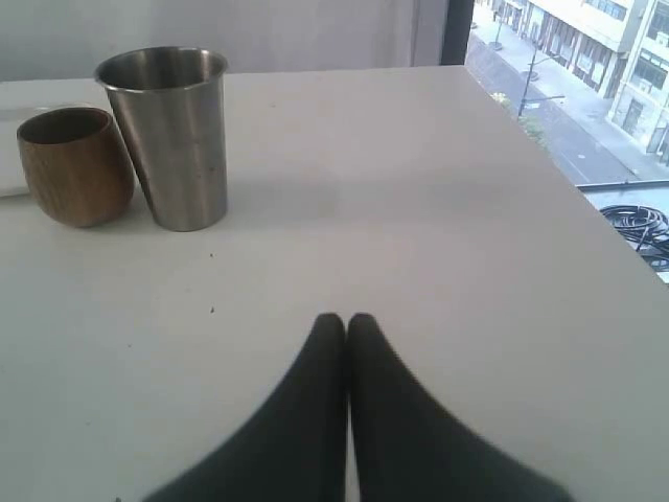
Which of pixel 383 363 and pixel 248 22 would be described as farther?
pixel 248 22

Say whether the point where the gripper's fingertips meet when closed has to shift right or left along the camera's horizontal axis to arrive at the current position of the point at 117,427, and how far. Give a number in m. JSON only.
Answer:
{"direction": "left", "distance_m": 0.115}

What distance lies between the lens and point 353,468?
0.06m

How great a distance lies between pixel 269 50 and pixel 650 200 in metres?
1.51

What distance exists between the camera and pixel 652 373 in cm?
31.5

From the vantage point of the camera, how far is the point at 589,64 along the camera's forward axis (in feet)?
6.66

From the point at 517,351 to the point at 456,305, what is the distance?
5.0 centimetres

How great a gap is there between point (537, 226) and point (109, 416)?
1.155 feet

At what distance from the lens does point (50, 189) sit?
0.38 meters

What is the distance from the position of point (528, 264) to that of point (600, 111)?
6.235 feet

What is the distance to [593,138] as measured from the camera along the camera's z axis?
2.00m

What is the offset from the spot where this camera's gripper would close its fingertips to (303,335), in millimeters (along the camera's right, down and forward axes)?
(-21, 35, 211)

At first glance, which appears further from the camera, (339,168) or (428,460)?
(339,168)

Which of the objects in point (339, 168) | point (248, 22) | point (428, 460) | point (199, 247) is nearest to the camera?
point (428, 460)

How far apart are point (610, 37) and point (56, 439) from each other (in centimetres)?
222.8

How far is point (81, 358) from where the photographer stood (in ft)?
1.02

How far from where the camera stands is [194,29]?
72.7cm

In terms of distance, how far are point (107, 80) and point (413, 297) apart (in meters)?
0.26

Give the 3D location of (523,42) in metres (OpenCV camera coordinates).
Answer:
(0.789, -0.773, 2.162)

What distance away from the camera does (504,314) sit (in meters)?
0.35

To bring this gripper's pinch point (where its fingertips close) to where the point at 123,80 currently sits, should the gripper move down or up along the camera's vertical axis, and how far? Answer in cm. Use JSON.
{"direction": "up", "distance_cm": 14.1}

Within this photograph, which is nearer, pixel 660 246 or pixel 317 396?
pixel 317 396

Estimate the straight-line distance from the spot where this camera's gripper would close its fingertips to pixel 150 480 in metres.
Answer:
0.18

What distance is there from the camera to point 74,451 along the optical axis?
0.862 feet

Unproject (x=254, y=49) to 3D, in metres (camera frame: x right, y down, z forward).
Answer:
(-0.115, -0.261, 0.757)

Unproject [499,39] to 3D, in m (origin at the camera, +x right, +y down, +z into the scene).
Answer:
(0.705, -0.804, 2.210)

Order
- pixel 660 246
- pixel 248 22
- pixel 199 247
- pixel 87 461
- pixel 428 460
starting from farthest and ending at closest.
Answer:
1. pixel 660 246
2. pixel 248 22
3. pixel 199 247
4. pixel 87 461
5. pixel 428 460
